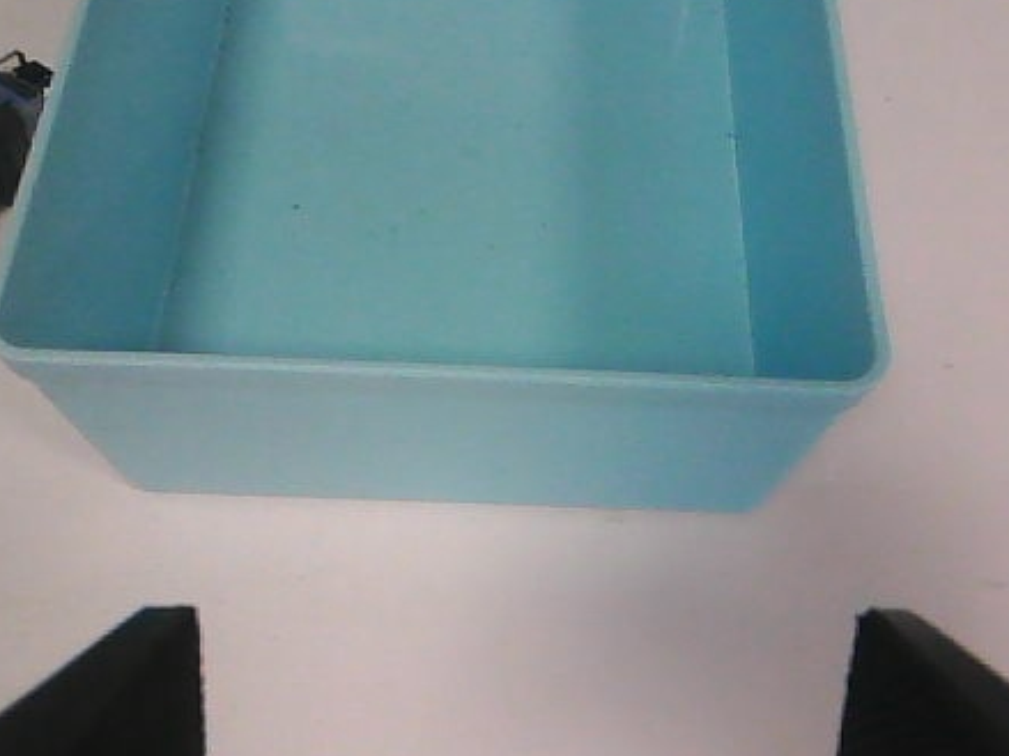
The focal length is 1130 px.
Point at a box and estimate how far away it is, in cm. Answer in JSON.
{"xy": [430, 196], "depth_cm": 44.3}
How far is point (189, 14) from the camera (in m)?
0.442
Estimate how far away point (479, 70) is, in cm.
47.6
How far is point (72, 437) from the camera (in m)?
0.392
